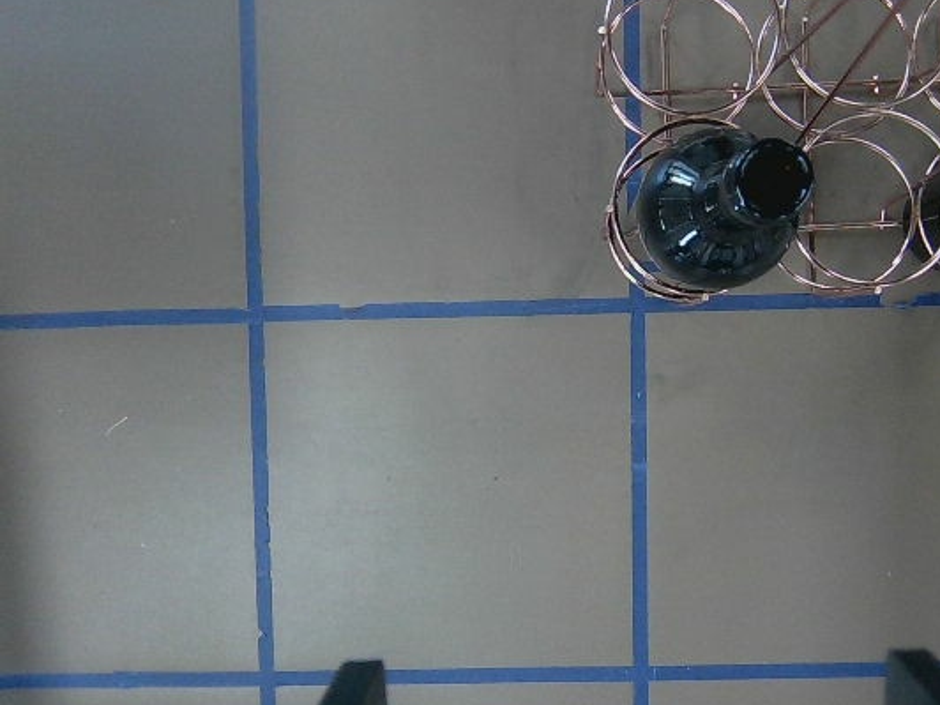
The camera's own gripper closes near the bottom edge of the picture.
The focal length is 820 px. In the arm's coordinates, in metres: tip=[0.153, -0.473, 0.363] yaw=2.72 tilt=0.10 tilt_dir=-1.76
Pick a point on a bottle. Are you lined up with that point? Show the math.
Bottle: at (700, 221)
Going straight down, the gripper lands at: (604, 466)
Offset right in the picture: about 0.039 m
Offset up in the picture: about 0.121 m
Picture right, in the arm's axes = (cos(yaw), sin(yaw)) = (cos(2.72), sin(2.72)) = (-0.912, 0.409)
Picture up, in the arm's axes = (-sin(yaw), cos(yaw)) = (-0.409, -0.912)
Move = offset right * picture right + offset up * picture up = 0.039 * (-0.912, 0.409) + 0.121 * (-0.409, -0.912) = (-0.085, -0.094) m
Goal = tip + move = (0.153, -0.473) + (-0.085, -0.094) = (0.068, -0.567) m
Length of the move = sqrt((-0.085)^2 + (-0.094)^2) = 0.127 m
Lined up (within 0.02 m)? 0.127 >= 0.02, so no
